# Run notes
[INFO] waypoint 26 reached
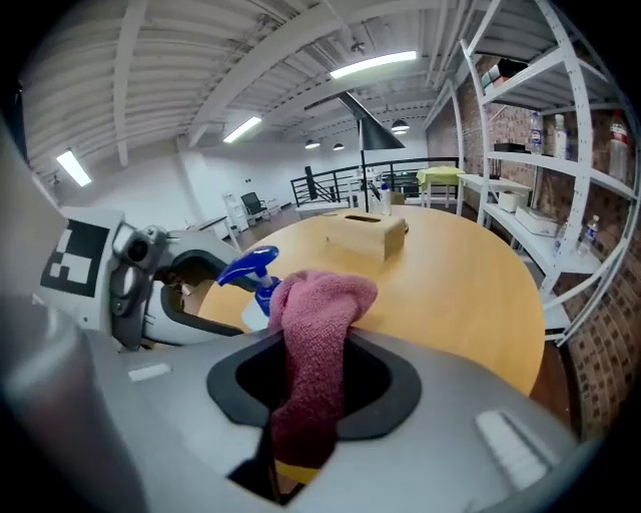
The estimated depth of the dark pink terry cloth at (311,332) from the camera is 7.8 centimetres.
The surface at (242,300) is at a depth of 36.5 centimetres.
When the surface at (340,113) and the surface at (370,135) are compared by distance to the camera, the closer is the surface at (370,135).
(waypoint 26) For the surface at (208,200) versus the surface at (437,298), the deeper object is the surface at (208,200).
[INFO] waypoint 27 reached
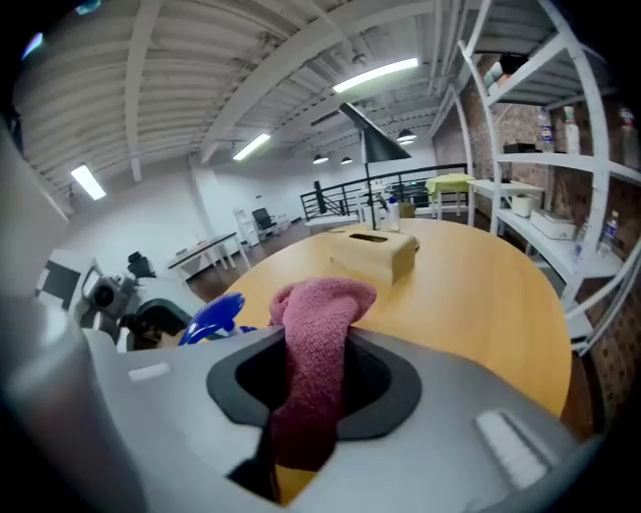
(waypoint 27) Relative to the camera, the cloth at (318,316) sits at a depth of 8.3 centimetres.
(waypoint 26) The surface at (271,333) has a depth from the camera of 8.5 centimetres.
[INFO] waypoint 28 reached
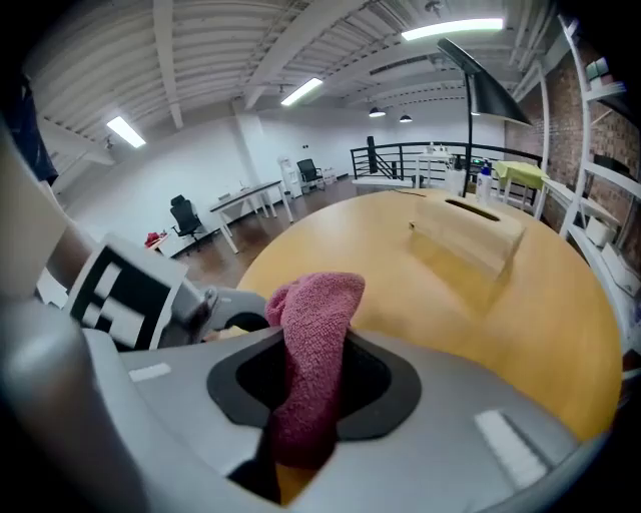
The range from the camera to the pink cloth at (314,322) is 8.7 centimetres.
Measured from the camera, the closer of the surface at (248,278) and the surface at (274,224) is the surface at (248,278).
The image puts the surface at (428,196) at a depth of 30.0 centimetres.
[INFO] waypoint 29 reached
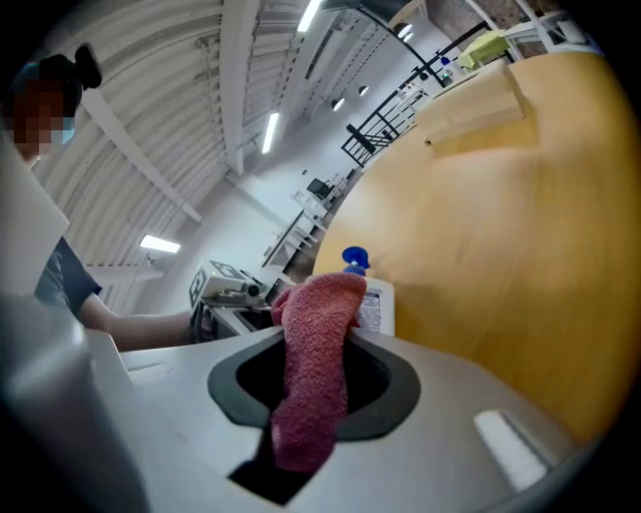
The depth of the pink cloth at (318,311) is 8.9 centimetres.
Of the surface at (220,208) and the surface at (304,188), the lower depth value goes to the surface at (220,208).
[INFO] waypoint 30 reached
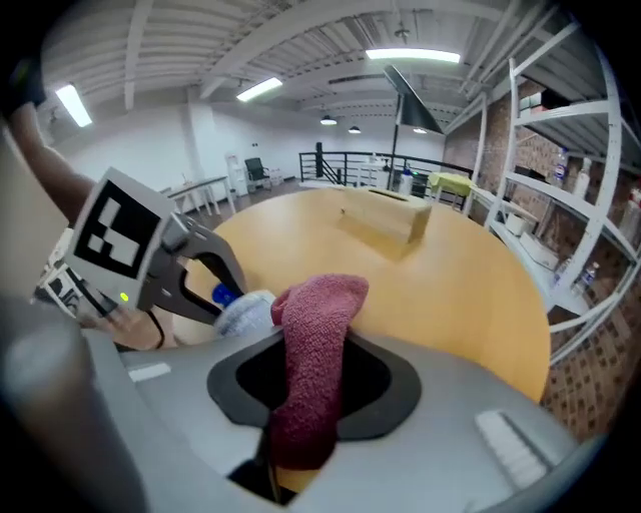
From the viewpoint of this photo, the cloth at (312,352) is 7.2 centimetres away.
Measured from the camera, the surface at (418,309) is 19.6 centimetres away.
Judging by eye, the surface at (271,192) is 369.6 centimetres from the camera.
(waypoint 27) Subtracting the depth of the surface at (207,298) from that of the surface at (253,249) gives 169.8 centimetres.
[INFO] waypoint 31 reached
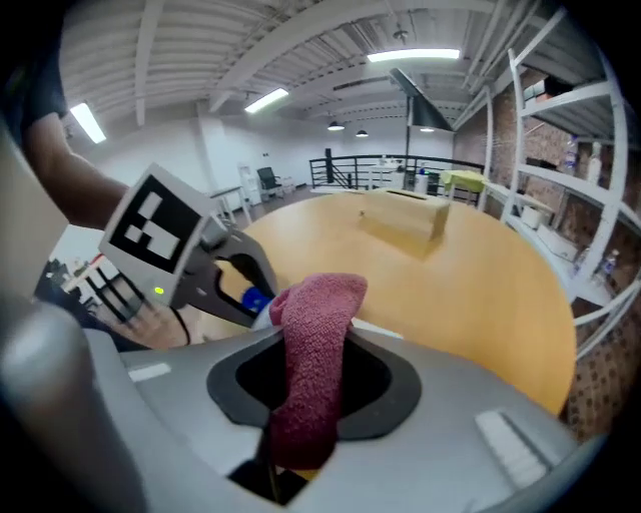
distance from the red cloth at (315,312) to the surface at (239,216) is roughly 369.2 centimetres
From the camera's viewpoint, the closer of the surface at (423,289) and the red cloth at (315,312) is the red cloth at (315,312).
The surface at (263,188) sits 401.7 centimetres from the camera.
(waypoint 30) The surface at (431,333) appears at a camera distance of 16.3 centimetres.
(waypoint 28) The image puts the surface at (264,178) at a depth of 364.0 centimetres.
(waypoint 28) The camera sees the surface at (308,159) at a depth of 391.9 centimetres.
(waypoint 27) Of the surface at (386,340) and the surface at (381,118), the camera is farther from the surface at (381,118).
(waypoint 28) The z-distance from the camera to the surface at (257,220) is 323.5 centimetres.
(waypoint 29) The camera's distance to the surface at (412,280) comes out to 15.2 centimetres.
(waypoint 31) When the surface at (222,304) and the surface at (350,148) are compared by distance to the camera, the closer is the surface at (222,304).
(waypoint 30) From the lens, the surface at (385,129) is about 408.2 centimetres away.
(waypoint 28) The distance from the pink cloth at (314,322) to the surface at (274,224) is 280.5 centimetres.
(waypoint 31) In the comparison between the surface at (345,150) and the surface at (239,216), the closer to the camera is the surface at (239,216).
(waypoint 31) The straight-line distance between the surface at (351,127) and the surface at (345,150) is 94.1 centimetres.
